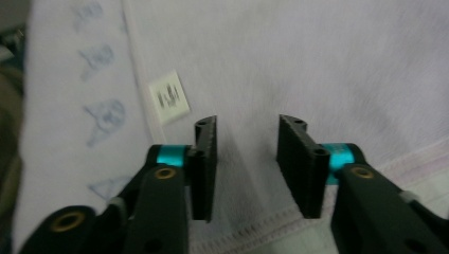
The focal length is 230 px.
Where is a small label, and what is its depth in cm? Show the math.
Pixel: (168, 98)
Edges: (154, 103), (183, 92)
Span in the image = √((183 − 154)² + (103 − 92)²) = 31 px
True span ≈ 2.3 cm
Distance from the camera = focal length × true span ÷ span in the image = 230 × 2.3 ÷ 31 = 17.1 cm
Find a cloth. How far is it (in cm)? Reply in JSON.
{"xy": [336, 62], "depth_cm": 15.6}
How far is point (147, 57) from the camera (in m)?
0.190
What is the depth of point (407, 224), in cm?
5.1
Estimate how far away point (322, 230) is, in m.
0.115
